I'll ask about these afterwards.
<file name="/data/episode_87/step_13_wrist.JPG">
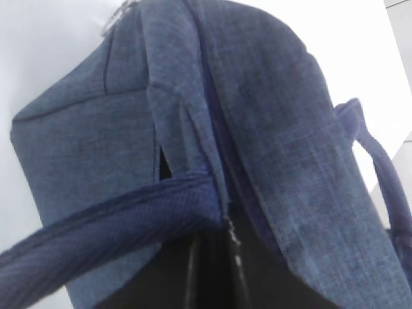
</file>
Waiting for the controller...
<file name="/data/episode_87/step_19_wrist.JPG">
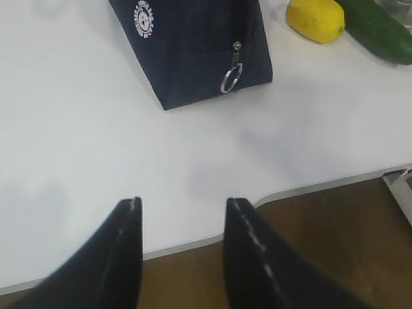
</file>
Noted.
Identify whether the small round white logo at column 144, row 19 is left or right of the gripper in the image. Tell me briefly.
Should be left.
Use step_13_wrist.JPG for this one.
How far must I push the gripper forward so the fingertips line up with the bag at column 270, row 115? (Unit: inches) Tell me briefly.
0.7 inches.
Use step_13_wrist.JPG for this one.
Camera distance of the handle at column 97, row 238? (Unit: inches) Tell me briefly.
About 3.4 inches.
